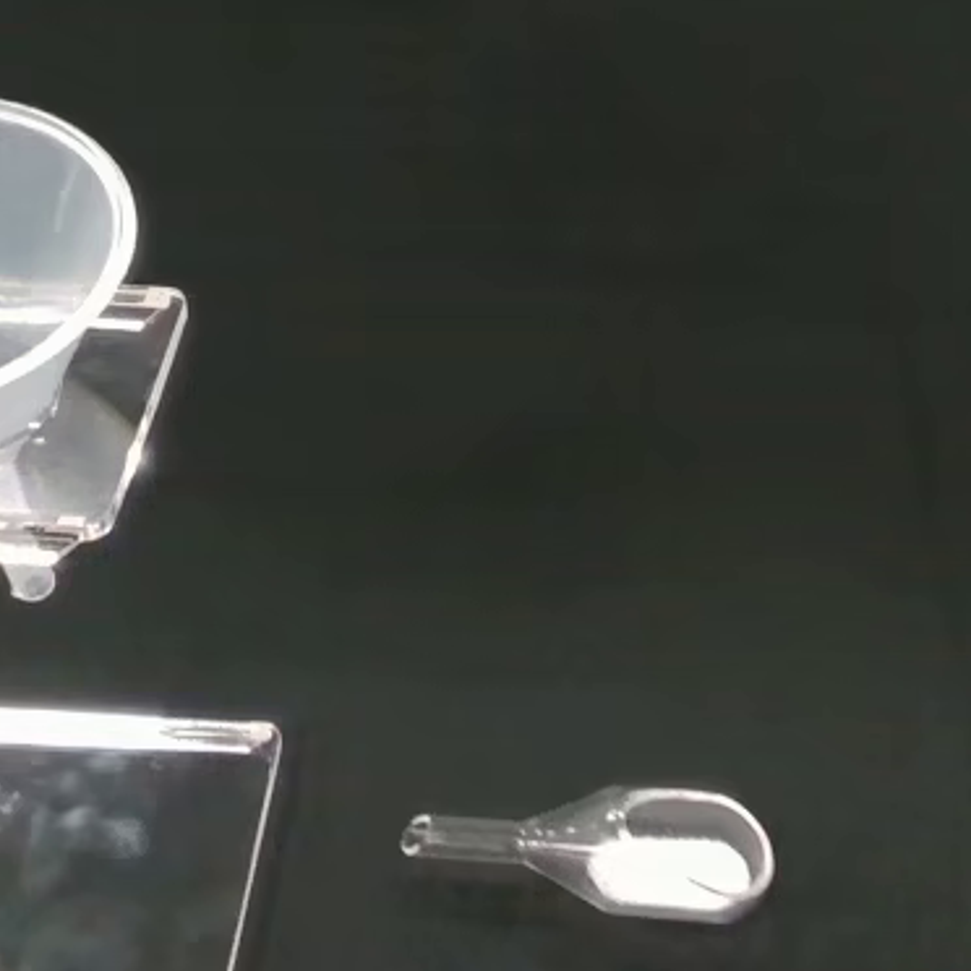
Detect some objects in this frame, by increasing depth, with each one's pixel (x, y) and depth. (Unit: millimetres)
1. white powder: [651, 873], 458 mm
2. clear plastic scoop: [679, 854], 461 mm

